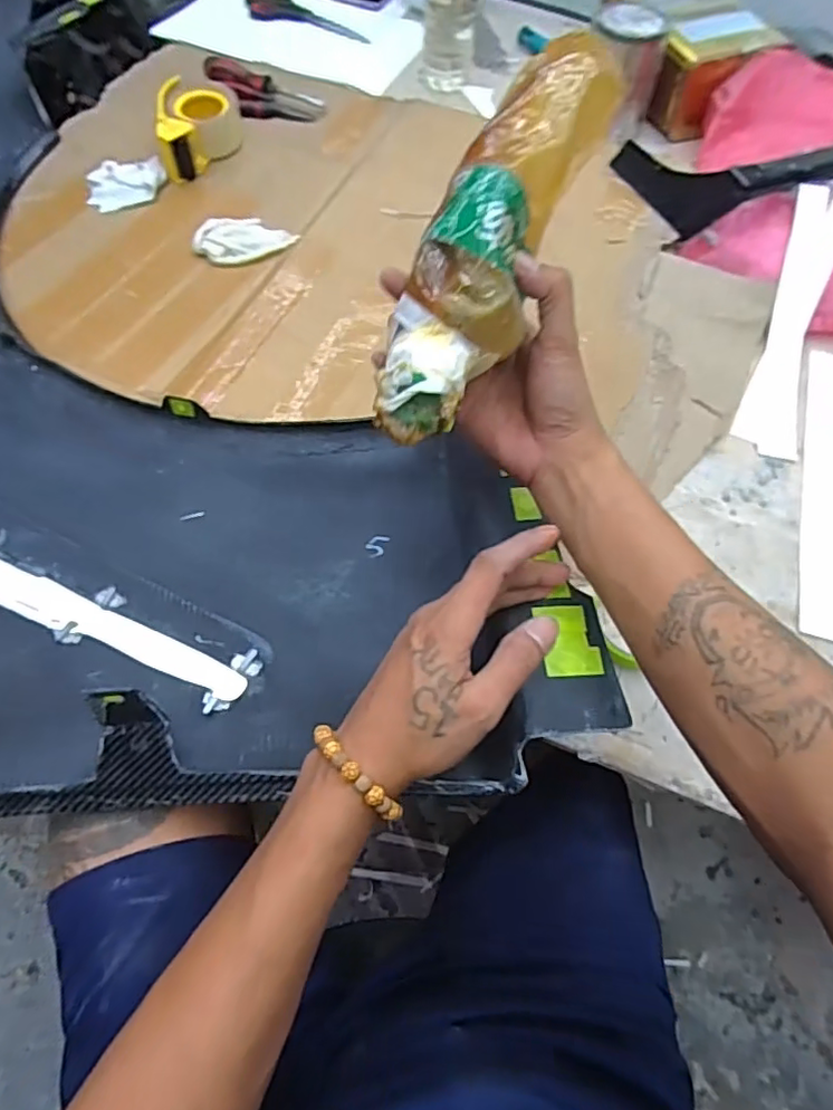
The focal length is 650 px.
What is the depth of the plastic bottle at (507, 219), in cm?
37.3
